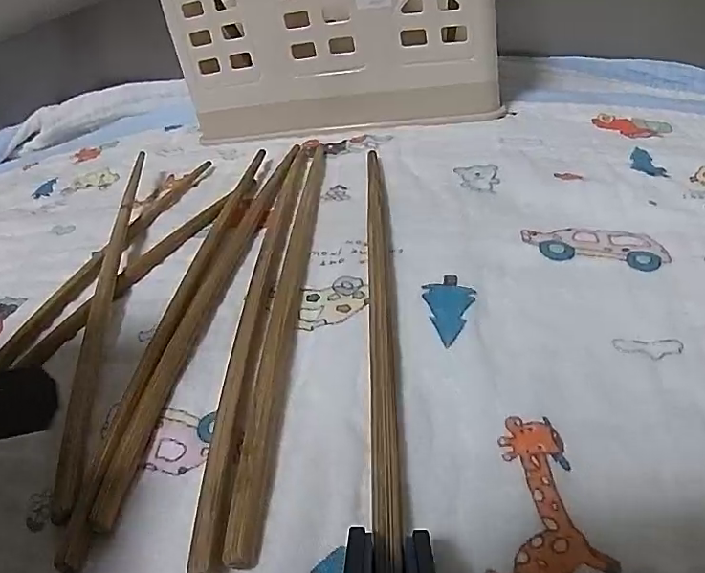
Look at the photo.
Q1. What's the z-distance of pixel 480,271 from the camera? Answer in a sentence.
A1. Seen from the camera, pixel 480,271 lies at a depth of 8.0 inches.

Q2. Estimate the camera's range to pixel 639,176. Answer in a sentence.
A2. The z-distance from the camera to pixel 639,176 is 9.8 inches.

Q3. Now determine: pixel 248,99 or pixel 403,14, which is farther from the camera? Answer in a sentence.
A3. In terms of distance to the camera, between pixel 248,99 and pixel 403,14 the larger belongs to pixel 248,99.

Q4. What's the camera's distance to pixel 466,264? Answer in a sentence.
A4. The camera's distance to pixel 466,264 comes out to 8.2 inches.

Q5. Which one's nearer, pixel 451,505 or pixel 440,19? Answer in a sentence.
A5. Of pixel 451,505 and pixel 440,19, the lower depth value goes to pixel 451,505.

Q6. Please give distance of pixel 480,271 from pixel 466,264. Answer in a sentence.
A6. distance from pixel 480,271 to pixel 466,264 is roughly 0.3 inches

